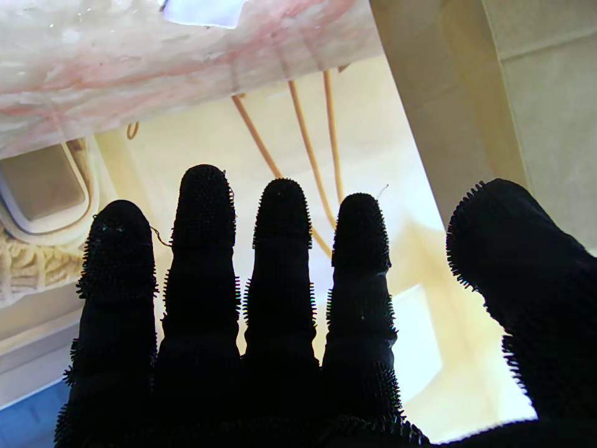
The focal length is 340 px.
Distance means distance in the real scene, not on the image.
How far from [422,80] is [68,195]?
1.560 feet

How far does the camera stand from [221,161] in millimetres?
551

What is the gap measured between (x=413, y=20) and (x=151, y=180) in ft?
1.33

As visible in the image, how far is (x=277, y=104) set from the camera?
0.57 m

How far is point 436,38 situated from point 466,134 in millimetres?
79

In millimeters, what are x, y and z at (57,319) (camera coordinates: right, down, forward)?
(-319, 126, 424)

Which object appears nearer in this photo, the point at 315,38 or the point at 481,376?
the point at 315,38

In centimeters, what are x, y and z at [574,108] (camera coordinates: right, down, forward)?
(20.1, -8.4, 26.2)

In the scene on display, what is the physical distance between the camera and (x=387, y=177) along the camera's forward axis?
0.66 meters

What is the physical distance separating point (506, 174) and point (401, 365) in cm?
48.1

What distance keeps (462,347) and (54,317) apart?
71.5 cm

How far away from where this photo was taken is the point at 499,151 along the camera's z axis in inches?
10.43

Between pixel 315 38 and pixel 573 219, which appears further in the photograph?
pixel 315 38

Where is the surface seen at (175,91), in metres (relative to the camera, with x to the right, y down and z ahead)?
(-0.143, -0.153, 0.384)

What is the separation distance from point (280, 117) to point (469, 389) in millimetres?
641

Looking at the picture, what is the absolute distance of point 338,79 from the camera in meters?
0.61

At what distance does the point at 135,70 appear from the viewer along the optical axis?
29.5cm

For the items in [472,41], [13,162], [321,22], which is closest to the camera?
[472,41]

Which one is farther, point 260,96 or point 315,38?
point 260,96

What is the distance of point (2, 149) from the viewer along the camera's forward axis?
14.43 inches

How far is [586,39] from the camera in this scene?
0.26 meters

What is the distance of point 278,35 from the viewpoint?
0.33 m

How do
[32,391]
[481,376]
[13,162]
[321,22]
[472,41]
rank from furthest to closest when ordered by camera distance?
[481,376], [13,162], [32,391], [321,22], [472,41]
